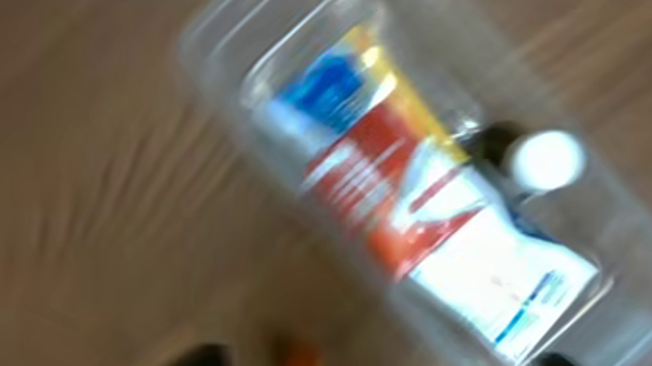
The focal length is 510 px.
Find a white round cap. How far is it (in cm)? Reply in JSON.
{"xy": [545, 158], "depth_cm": 25.2}
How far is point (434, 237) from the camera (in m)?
0.300
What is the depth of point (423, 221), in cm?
29.8
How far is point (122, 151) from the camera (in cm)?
35.4
